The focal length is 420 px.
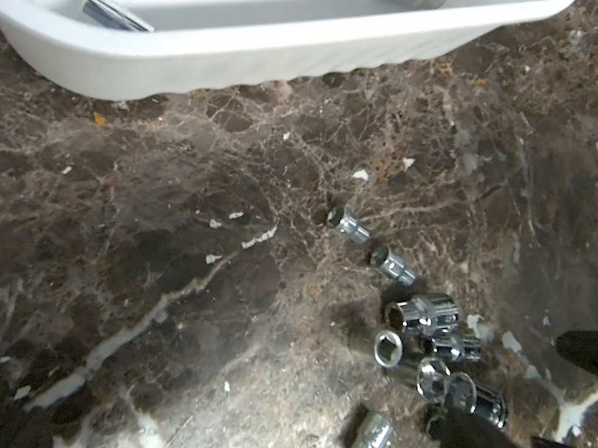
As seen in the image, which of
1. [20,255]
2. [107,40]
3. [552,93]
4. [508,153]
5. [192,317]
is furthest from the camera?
[552,93]

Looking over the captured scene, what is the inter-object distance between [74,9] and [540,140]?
25.2 cm

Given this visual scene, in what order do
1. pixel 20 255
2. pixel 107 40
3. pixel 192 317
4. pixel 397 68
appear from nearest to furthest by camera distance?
pixel 107 40 → pixel 20 255 → pixel 192 317 → pixel 397 68

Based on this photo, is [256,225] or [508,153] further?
[508,153]

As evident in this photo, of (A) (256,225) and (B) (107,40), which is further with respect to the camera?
(A) (256,225)

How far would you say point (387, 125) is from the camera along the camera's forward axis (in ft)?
0.691

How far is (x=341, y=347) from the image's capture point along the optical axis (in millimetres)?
184

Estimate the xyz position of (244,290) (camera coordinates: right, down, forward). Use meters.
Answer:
(-0.023, 0.024, 0.168)

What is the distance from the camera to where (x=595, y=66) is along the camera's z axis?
290 millimetres

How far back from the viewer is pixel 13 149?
136 millimetres

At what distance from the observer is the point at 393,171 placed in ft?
0.684

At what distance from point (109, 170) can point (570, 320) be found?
247 mm

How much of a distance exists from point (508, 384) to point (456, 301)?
0.155ft

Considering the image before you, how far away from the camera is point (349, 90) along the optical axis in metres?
0.203

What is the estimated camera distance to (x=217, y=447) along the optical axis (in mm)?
156

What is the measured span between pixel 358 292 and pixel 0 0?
16.0cm

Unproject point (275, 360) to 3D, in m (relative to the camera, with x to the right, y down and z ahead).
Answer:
(-0.010, 0.050, 0.170)

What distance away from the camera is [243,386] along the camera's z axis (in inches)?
6.42

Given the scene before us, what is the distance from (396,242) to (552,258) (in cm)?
10.4

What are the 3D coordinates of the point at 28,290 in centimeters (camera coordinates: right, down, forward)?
(-9.2, 2.1, 13.4)

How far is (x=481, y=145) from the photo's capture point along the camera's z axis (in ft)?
0.780

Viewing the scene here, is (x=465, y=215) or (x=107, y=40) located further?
(x=465, y=215)
